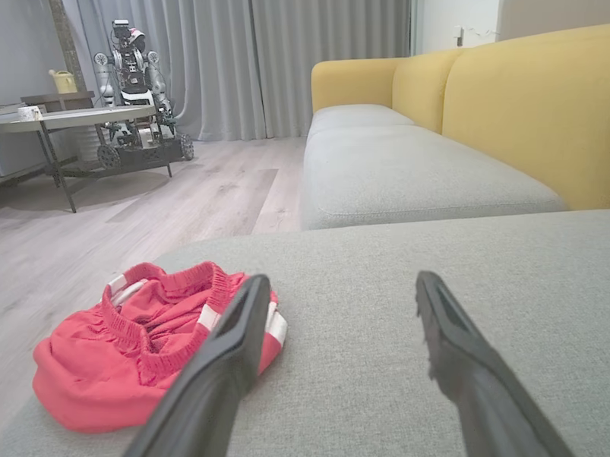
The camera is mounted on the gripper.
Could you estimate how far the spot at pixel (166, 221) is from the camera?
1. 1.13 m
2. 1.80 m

2

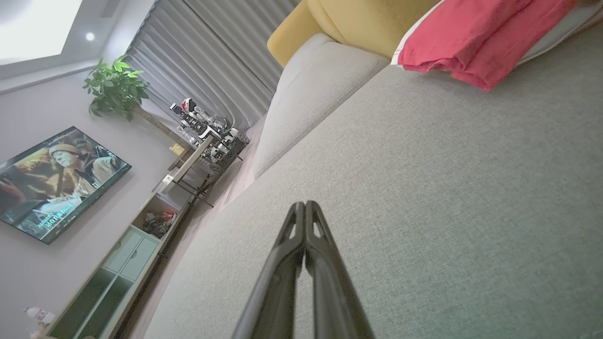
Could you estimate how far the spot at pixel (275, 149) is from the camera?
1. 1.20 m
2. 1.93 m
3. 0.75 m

3

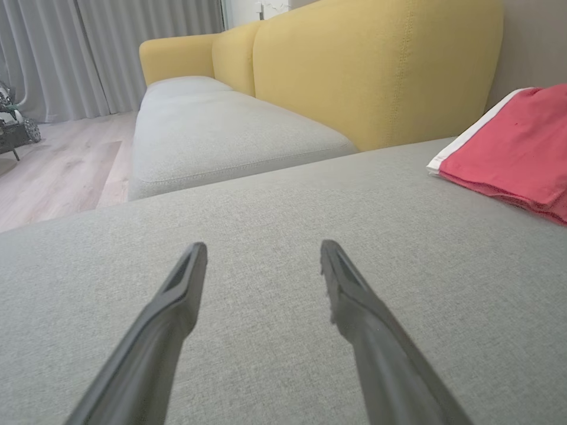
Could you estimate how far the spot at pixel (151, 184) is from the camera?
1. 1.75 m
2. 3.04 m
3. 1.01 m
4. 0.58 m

4

